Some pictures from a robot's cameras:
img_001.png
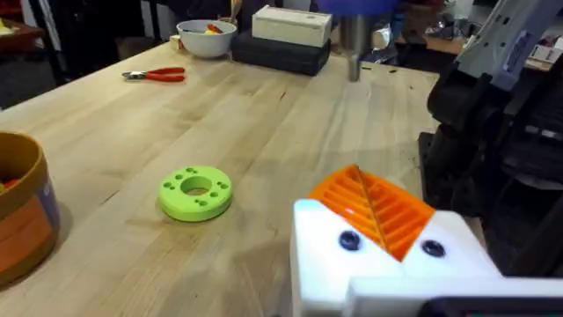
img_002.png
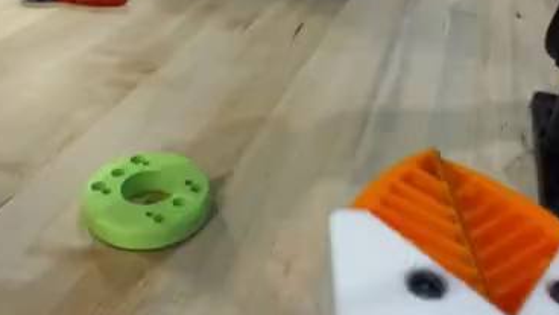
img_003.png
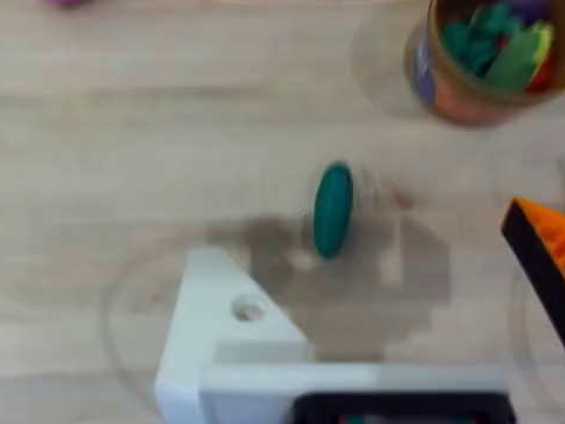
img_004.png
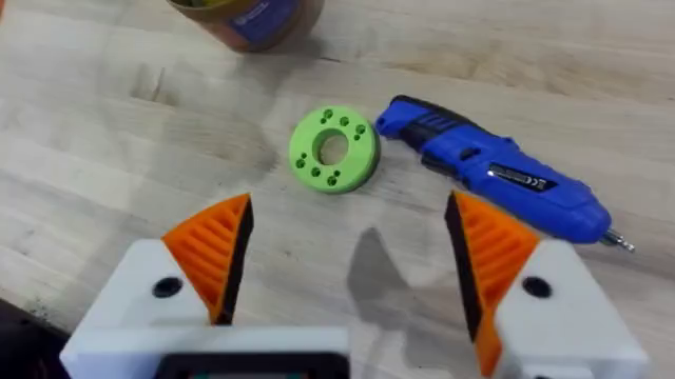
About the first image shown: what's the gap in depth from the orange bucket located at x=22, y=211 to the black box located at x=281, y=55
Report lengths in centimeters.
About 51.2 cm.
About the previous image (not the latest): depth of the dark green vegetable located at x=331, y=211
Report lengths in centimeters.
About 37.4 cm.
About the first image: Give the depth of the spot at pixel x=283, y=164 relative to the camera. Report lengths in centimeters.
About 48.3 cm.
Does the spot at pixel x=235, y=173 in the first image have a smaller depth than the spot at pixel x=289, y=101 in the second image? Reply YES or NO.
YES.
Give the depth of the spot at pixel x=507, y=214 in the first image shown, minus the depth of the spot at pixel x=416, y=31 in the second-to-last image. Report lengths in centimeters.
108.2 cm.
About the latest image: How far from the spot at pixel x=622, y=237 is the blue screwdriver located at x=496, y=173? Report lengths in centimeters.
About 11.8 cm.
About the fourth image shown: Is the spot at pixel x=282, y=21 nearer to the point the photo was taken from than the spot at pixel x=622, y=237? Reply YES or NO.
NO.
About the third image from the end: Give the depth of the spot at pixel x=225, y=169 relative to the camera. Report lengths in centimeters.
About 45.3 cm.
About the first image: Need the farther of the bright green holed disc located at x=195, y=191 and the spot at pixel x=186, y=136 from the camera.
The spot at pixel x=186, y=136.
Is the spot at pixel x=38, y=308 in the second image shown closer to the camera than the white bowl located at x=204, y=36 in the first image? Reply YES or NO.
YES.
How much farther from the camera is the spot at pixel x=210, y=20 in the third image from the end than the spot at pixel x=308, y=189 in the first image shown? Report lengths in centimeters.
25.1 cm.
